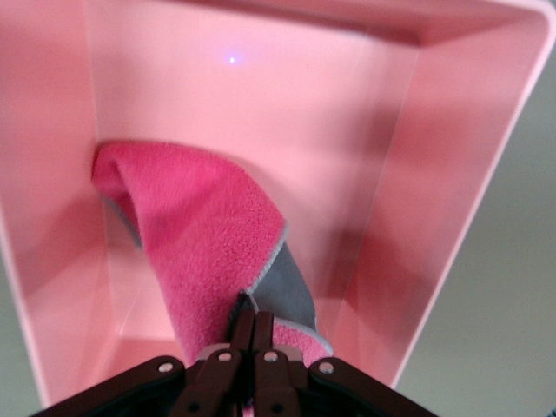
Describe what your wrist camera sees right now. My black gripper is at the bottom of the view, next to a two-sided cloth that is bright pink on one side and grey on the other. Around it is a pink container with sloping sides, standing out against a plain grey-green surface.
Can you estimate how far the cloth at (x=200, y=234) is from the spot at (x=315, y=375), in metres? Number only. 0.11
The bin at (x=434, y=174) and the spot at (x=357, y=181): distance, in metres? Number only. 0.07
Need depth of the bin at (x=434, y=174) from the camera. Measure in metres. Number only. 0.21
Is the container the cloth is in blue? No, the container is pink.
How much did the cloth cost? I can't tell the cloth's price from a photo.
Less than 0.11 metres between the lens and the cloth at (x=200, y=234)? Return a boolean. false
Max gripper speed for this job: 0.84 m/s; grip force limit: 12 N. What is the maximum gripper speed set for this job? The maximum gripper speed is 0.84 m/s.
